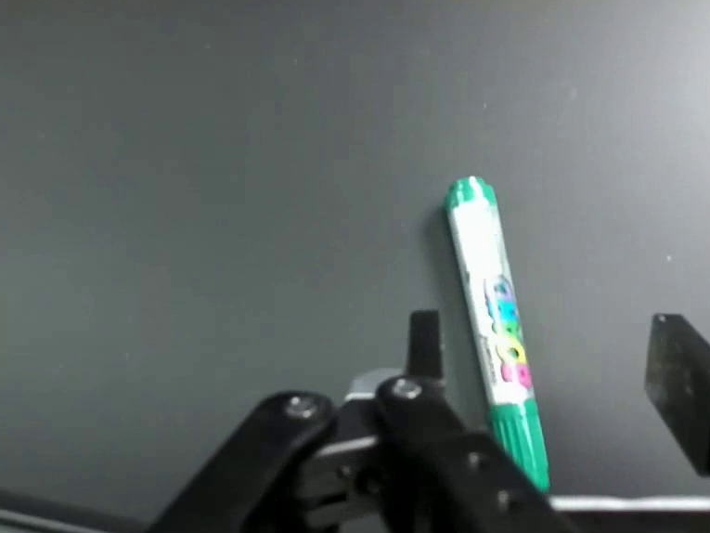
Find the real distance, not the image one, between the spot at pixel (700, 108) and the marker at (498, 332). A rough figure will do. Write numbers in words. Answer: five inches
